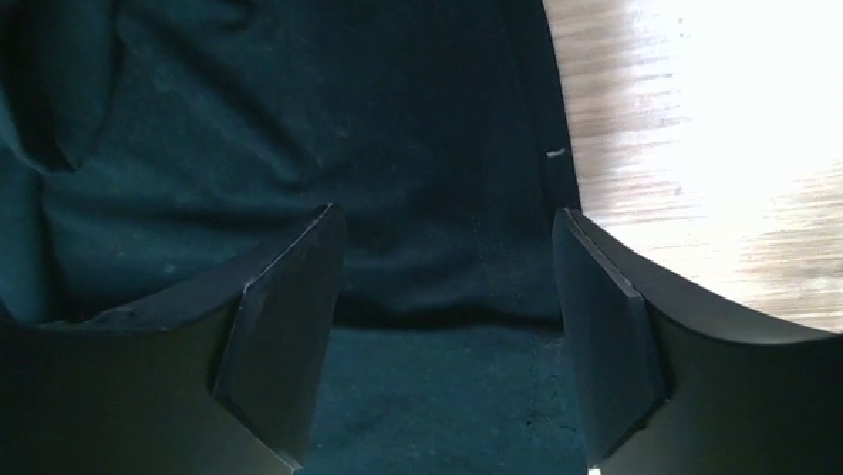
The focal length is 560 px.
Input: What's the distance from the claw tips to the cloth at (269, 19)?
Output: Around 2.8 inches to the cloth at (269, 19).
